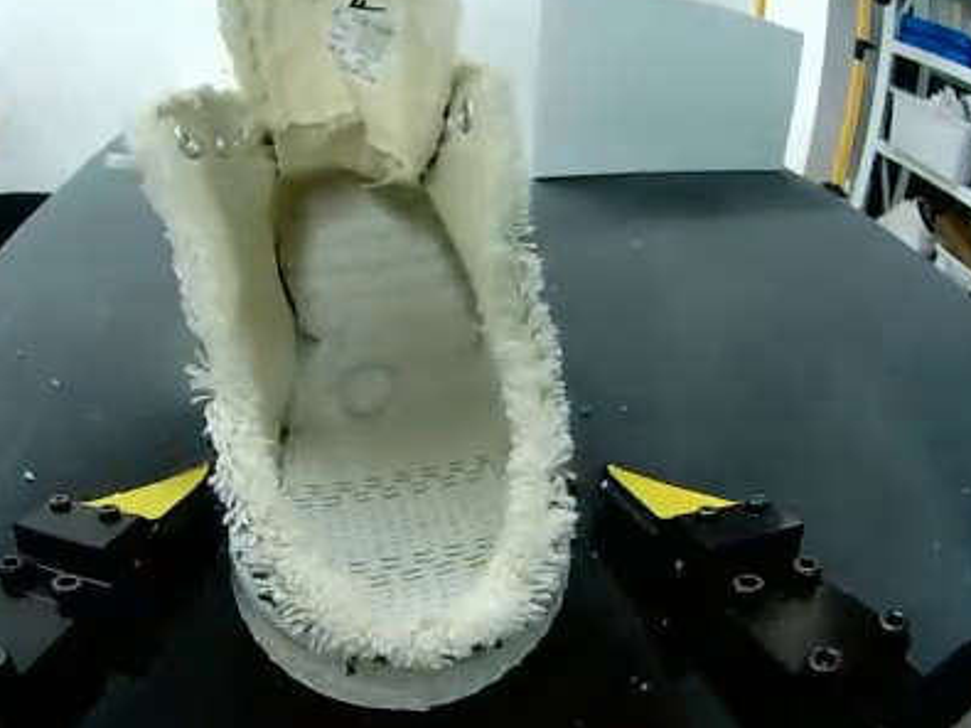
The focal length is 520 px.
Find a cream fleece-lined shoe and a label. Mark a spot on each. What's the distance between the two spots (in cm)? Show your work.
Cream fleece-lined shoe: pixel (338, 197), depth ≈ 19.9 cm
Label: pixel (365, 20), depth ≈ 16.1 cm
Difference in the image plane ≈ 5.8 cm
Depth difference = 19.9 − 16.1 = 3.8 cm
Straight-line distance = √(difference in the image plane² + depth difference²) = √(5.8² + 3.8²) = 6.9 cm
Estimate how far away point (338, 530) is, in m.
0.113
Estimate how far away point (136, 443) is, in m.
0.145
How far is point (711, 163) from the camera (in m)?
0.378
